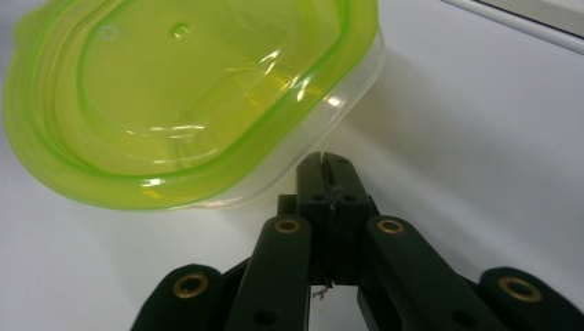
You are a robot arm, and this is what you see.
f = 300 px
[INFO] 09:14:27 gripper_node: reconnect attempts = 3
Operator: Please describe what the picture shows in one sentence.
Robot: The picture shows a clear container with a translucent green lid on a white surface, with a dark robotic gripper in front of it.
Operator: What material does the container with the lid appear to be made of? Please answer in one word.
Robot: Plastic
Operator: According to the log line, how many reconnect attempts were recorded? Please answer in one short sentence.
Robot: The log line records 3 reconnect attempts.
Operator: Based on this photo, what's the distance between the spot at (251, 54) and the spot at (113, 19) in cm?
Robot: 10.8 cm
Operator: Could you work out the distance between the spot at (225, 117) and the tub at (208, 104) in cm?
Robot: 1.5 cm
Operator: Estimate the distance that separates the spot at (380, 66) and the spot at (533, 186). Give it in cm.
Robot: 7.4 cm
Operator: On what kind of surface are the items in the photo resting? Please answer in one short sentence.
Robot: They are resting on a plain white surface.
